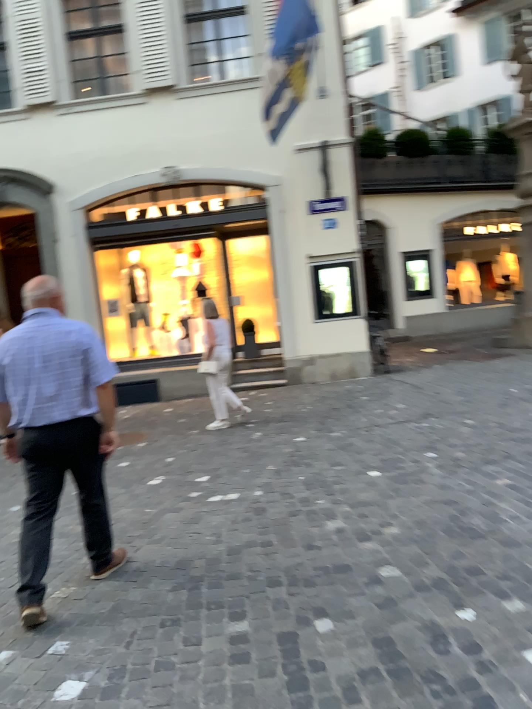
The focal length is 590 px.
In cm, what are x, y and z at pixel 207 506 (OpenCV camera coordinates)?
(-40, 114, 419)

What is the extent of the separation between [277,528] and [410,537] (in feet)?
2.68

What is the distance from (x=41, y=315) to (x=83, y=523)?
115 centimetres

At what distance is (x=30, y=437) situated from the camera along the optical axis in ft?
9.48

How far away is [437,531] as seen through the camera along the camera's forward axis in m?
3.22

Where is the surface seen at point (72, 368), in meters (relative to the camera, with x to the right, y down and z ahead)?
(-0.96, 0.11, 2.94)

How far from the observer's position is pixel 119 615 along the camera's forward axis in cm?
280

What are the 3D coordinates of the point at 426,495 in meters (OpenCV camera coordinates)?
(1.04, 0.96, 3.79)

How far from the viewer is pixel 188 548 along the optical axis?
3.48 meters

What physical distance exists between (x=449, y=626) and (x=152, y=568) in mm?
1646

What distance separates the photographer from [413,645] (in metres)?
2.26

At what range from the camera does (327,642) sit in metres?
2.35

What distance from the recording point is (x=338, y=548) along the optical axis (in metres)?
3.19

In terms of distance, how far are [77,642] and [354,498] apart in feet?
6.42

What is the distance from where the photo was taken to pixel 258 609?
8.78 ft

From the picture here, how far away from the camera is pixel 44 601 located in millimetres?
3021
